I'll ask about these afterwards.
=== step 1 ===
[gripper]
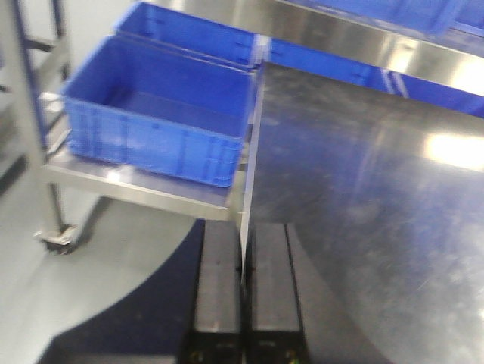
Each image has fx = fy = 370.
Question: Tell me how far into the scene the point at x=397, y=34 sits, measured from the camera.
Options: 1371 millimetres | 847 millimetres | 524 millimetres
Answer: 524 millimetres

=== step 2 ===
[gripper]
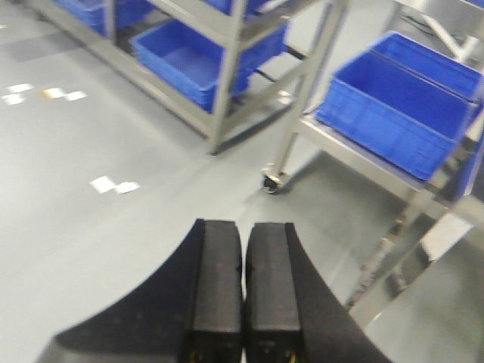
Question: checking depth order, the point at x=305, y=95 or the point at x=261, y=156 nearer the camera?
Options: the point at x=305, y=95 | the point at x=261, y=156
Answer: the point at x=305, y=95

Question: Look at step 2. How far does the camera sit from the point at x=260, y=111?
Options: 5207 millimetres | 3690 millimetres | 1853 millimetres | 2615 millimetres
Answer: 1853 millimetres

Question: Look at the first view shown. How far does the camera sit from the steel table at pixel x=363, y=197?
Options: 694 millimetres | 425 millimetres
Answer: 425 millimetres

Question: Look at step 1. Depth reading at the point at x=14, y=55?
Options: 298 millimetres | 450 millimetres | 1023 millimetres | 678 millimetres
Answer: 678 millimetres

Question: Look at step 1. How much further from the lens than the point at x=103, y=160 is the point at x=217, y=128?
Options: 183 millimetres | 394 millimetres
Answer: 183 millimetres

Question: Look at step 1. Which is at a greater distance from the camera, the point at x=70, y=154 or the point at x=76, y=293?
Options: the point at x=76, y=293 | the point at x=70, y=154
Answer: the point at x=76, y=293

